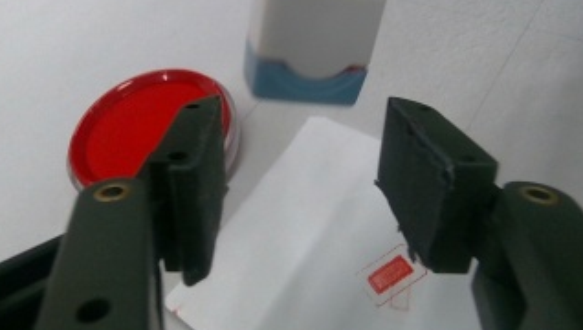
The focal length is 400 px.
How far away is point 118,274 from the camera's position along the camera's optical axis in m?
0.059

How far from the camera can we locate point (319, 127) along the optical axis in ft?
0.602

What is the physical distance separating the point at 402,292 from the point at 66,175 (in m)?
0.161

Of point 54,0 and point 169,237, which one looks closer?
point 169,237

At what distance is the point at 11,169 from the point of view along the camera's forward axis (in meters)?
0.196

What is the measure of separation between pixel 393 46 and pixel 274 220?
0.115 meters

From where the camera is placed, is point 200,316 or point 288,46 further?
point 200,316

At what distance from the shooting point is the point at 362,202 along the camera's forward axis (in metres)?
0.158

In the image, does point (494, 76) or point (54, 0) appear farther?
point (54, 0)

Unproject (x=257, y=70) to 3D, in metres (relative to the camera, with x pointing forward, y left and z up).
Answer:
(0.083, 0.007, 0.020)

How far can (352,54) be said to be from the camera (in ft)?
0.273

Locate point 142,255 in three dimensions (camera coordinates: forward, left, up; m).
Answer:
(0.063, 0.024, -0.015)

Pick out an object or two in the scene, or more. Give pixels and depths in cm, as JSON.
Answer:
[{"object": "white paper sheet", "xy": [301, 250], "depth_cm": 14.9}, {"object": "stamp", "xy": [314, 30], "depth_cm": 8.0}]

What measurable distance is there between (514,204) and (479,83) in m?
0.131

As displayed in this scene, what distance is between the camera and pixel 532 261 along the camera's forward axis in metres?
0.062

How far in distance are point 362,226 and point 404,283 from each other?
0.026m

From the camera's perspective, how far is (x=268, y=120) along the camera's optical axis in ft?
0.628

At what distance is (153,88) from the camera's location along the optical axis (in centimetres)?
19.7
